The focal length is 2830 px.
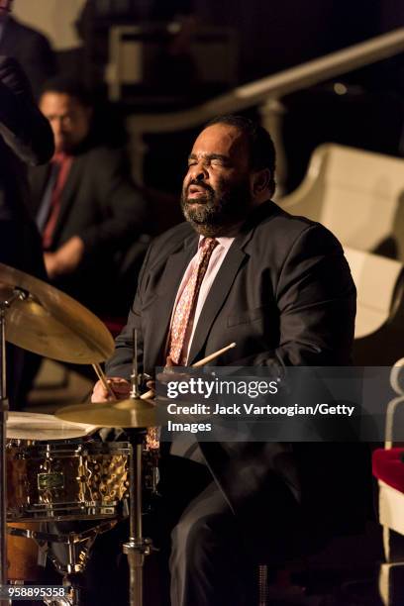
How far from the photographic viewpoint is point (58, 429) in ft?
25.2

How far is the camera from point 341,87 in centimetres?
1567

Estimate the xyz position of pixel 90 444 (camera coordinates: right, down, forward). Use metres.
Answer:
(-0.29, 0.37, 7.32)

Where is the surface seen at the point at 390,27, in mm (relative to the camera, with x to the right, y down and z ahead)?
(965, -1411, 14469)

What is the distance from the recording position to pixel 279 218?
309 inches

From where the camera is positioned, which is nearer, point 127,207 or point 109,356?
point 109,356

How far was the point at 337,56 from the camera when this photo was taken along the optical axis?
15.1m

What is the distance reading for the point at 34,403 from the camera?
13.2 m

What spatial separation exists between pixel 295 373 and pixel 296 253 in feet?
1.17

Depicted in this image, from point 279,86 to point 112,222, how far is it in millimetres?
2929

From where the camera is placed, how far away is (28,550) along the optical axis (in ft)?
25.5

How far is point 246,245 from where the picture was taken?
7.90m

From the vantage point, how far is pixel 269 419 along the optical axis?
7.66 meters

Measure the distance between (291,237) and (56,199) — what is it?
203 inches

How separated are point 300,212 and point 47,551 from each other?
5.04 m

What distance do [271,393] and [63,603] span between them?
81cm

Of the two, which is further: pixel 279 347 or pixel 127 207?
pixel 127 207

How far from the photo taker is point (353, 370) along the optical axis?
7.98m

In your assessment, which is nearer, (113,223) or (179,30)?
(113,223)

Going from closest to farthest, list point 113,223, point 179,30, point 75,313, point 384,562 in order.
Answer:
point 75,313, point 384,562, point 113,223, point 179,30

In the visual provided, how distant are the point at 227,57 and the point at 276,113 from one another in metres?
0.93

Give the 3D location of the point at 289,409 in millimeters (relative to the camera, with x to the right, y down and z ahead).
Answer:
(241, 293, 7781)

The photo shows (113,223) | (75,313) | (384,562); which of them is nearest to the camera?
(75,313)
